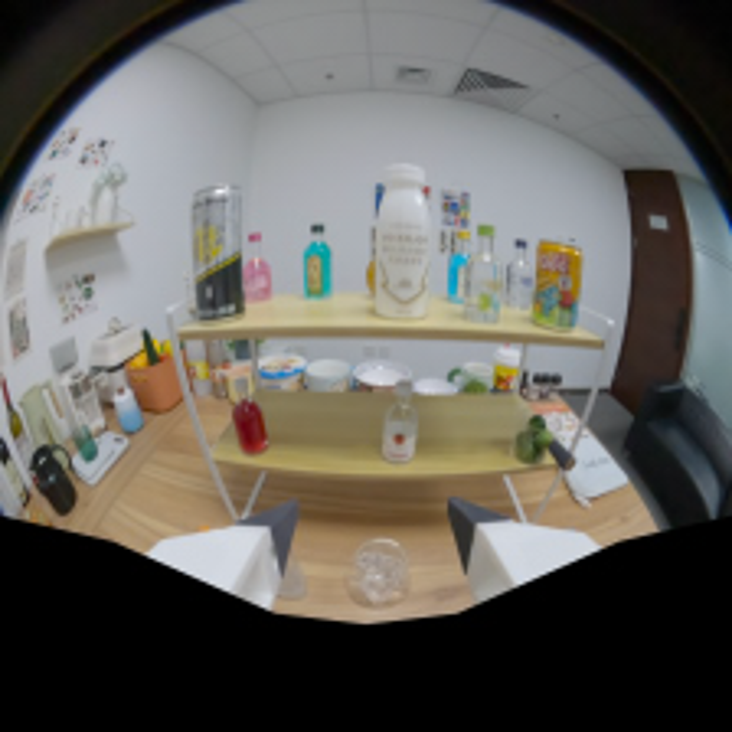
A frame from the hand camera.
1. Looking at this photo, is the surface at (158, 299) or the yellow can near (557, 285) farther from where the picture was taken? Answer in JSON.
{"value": "surface at (158, 299)"}
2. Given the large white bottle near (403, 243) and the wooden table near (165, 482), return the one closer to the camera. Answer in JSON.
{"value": "large white bottle"}
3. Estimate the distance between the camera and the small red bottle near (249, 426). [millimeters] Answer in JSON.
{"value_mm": 315}
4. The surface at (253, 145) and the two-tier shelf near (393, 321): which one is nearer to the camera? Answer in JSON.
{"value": "two-tier shelf near (393, 321)"}
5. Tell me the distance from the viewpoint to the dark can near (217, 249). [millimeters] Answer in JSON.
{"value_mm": 232}
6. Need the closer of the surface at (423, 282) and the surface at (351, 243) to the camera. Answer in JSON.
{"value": "surface at (423, 282)"}
